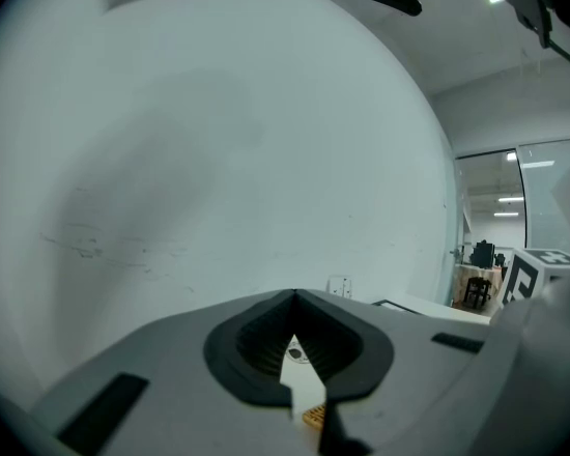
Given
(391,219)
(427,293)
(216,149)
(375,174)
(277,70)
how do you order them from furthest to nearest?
1. (427,293)
2. (391,219)
3. (375,174)
4. (277,70)
5. (216,149)

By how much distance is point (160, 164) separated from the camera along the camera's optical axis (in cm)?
22.7

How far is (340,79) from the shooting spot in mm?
394

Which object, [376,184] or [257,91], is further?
[376,184]

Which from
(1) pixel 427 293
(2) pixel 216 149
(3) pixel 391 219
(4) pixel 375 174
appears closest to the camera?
(2) pixel 216 149

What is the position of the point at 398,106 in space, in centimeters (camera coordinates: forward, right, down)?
(58.3, 61.7, -65.4)

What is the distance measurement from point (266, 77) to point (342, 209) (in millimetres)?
408

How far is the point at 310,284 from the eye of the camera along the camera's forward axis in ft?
1.254

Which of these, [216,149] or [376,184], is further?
[376,184]

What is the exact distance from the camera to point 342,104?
0.400m

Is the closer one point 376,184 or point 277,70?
point 277,70

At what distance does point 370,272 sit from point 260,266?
388mm

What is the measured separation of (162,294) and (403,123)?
45.15 inches

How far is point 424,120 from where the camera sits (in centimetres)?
79.0

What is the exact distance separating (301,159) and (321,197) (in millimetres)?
109

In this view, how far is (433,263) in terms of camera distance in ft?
2.826

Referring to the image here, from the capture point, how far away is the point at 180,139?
237 millimetres

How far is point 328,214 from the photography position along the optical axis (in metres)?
0.394

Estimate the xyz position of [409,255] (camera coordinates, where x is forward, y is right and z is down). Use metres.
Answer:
(0.634, 0.603, 0.145)

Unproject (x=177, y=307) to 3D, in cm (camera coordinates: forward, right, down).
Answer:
(25.0, -20.2, 15.2)

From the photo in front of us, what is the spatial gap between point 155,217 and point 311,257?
33.8cm

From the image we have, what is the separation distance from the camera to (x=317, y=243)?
38.5cm

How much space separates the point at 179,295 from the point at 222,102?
1.301 feet
